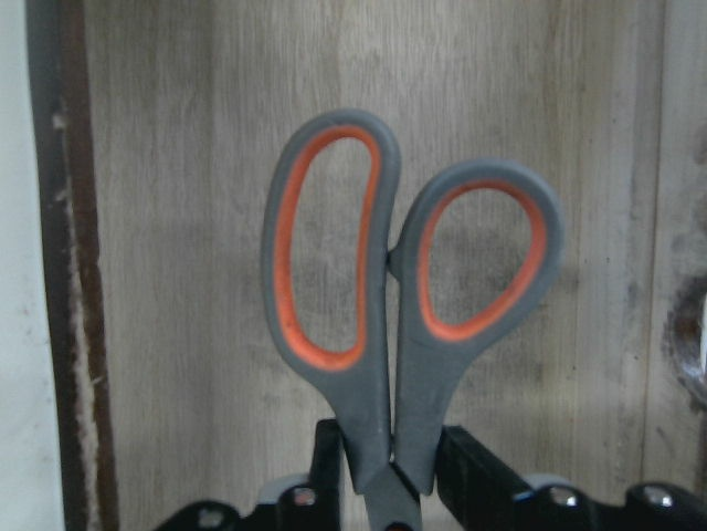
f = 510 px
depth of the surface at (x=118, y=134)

0.207 meters

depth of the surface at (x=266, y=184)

0.211 meters

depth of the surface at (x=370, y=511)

0.152 meters

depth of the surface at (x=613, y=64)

0.192 meters

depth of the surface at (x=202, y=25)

0.203 meters

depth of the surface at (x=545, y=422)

0.226 meters

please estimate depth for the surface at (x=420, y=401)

0.139 meters

